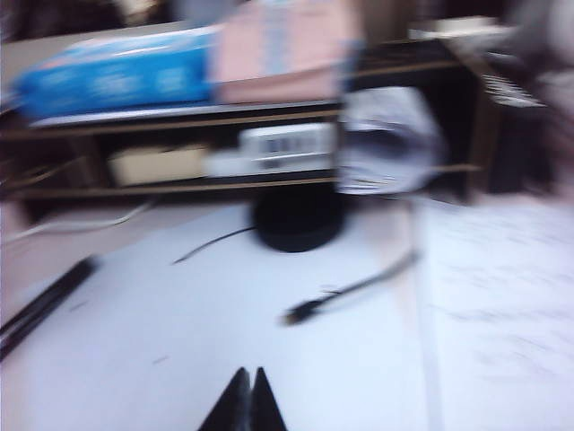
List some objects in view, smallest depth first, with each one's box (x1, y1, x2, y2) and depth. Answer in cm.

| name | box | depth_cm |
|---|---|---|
| white paper sheet | [419, 204, 574, 431] | 29.0 |
| black cable | [284, 251, 419, 324] | 29.2 |
| white paper sheet | [2, 206, 426, 431] | 29.6 |
| black pen | [0, 257, 96, 362] | 31.6 |
| pink bag | [210, 0, 362, 103] | 33.3 |
| blue plastic package | [14, 26, 217, 118] | 36.8 |
| white electronic device | [204, 123, 336, 177] | 37.8 |
| black round base | [253, 184, 344, 252] | 37.8 |
| beige box | [108, 145, 207, 186] | 40.9 |
| white cable | [2, 198, 156, 245] | 45.0 |

